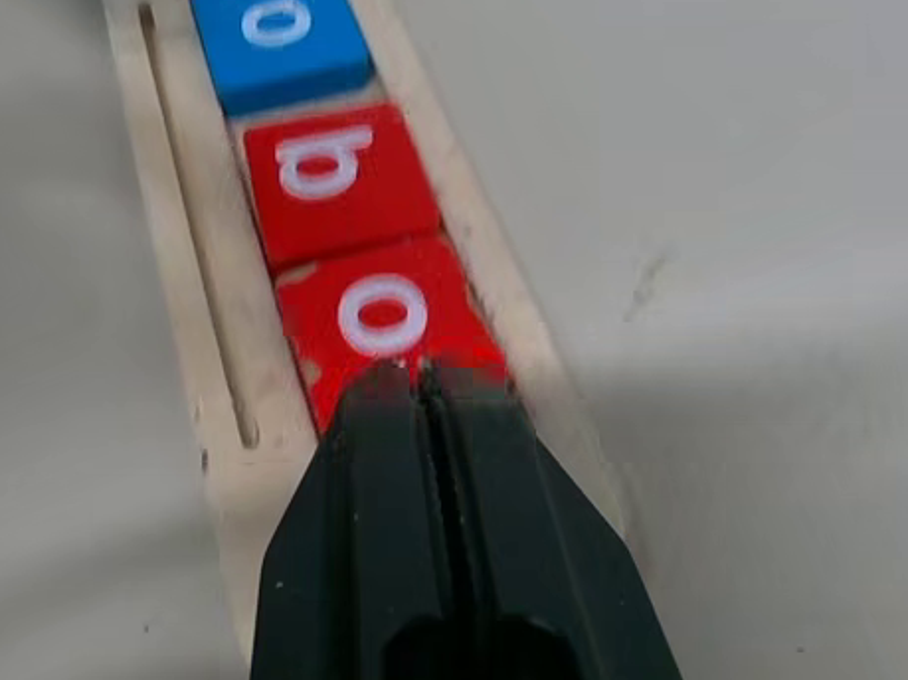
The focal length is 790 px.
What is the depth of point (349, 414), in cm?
7.9
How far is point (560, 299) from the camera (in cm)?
13.7
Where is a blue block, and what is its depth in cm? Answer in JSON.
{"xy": [281, 38], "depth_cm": 15.9}
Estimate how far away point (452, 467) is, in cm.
7.2
